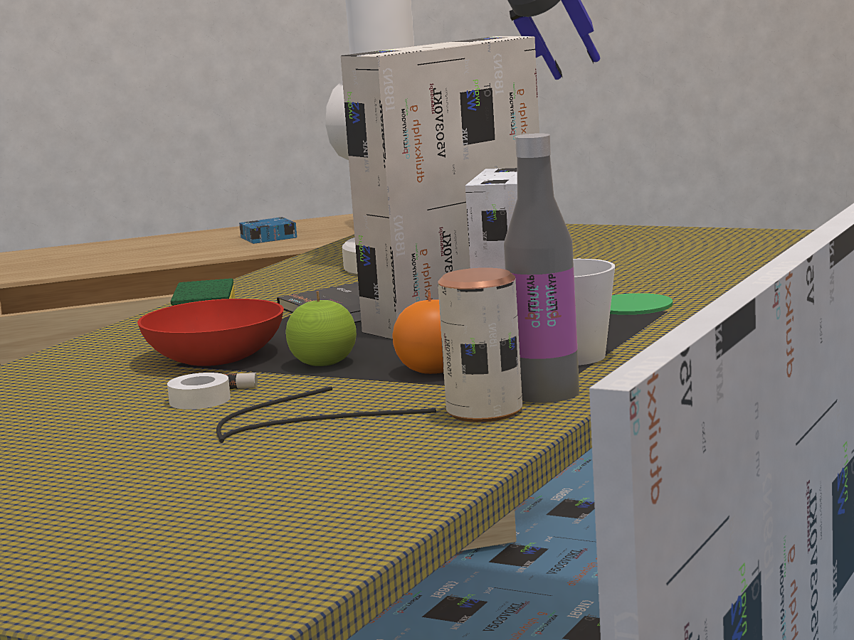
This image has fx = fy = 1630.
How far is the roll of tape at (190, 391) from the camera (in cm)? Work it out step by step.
True size ≈ 5.4 cm
Endpoints: (168, 393), (228, 388)
Size in pixels = √((228 − 168)² + (393 − 388)²) = 60 px
Depth = focal length × true size ÷ size in pixels = 1630 × 5.4 ÷ 60 = 146.7 cm
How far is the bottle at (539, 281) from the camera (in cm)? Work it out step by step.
True size ≈ 23.4 cm
Endpoints: (532, 133), (546, 402)
Size in pixels = √((546 − 532)² + (402 − 133)²) = 269 px
Depth = focal length × true size ÷ size in pixels = 1630 × 23.4 ÷ 269 = 141.8 cm
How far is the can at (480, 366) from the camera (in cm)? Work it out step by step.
True size ≈ 13.1 cm
Endpoints: (475, 268), (484, 422)
Size in pixels = √((484 − 475)² + (422 − 268)²) = 154 px
Depth = focal length × true size ÷ size in pixels = 1630 × 13.1 ÷ 154 = 138.7 cm
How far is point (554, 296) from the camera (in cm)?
140.9
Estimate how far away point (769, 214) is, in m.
5.00
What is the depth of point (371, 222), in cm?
167.8
